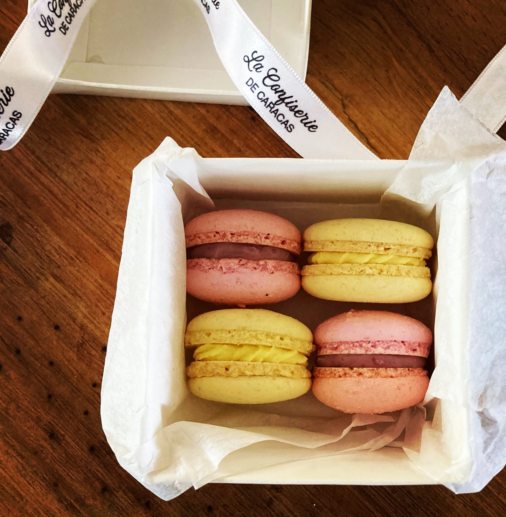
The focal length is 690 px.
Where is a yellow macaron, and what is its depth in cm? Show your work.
Pixel: (367, 261)
Edge pixels: (309, 258), (425, 264)
Span in the image = √((425 − 309)² + (264 − 258)²) = 116 px
Physical span ≈ 4.3 cm
Depth = focal length × physical span / span in the image = 690 × 4.3 / 116 = 25.6 cm
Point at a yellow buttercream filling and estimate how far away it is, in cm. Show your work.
Pixel: (362, 258)
Edge pixels: (309, 256), (424, 260)
Span in the image = √((424 − 309)² + (260 − 256)²) = 115 px
Physical span ≈ 4.2 cm
Depth = focal length × physical span / span in the image = 690 × 4.2 / 115 = 25.2 cm
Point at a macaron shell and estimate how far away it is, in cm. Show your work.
Pixel: (368, 288)
Edge pixels: (302, 285), (431, 290)
Span in the image = √((431 − 302)² + (290 − 285)²) = 129 px
Physical span ≈ 4.7 cm
Depth = focal length × physical span / span in the image = 690 × 4.7 / 129 = 25.1 cm
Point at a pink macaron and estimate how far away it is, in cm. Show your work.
Pixel: (371, 362)
Edge pixels: (312, 370), (427, 354)
Span in the image = √((427 − 312)² + (370 − 354)²) = 116 px
Physical span ≈ 4.2 cm
Depth = focal length × physical span / span in the image = 690 × 4.2 / 116 = 25.0 cm
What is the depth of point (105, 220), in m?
0.28
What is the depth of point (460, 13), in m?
0.28
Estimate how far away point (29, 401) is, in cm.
26.9
